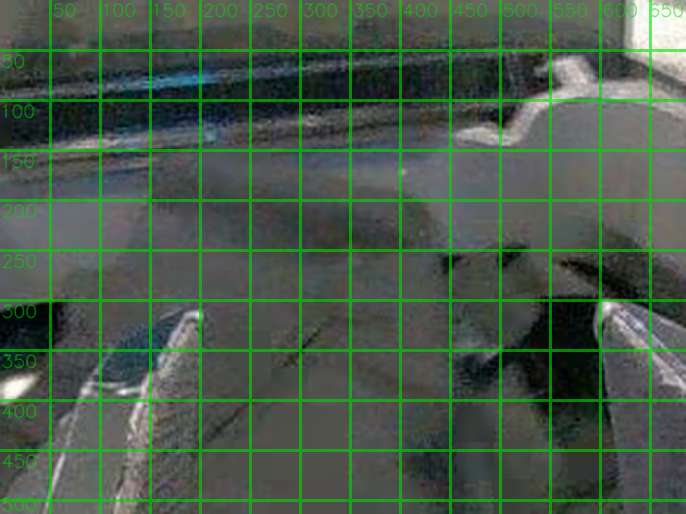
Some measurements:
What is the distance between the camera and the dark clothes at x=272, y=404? 27.5 cm
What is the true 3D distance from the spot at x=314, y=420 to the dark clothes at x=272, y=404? 1.4 cm
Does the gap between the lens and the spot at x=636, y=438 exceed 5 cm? yes
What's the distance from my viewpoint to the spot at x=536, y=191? 45.6 cm
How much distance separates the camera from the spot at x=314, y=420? 26.9 cm
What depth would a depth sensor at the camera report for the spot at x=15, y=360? 40.5 cm
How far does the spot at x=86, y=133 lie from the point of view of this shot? 41.3 cm
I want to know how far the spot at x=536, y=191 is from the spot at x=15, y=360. 25.2 cm
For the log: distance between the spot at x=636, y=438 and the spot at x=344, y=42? 37.4 cm
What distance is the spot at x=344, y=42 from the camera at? 45.3 cm
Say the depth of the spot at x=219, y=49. 43.8 cm
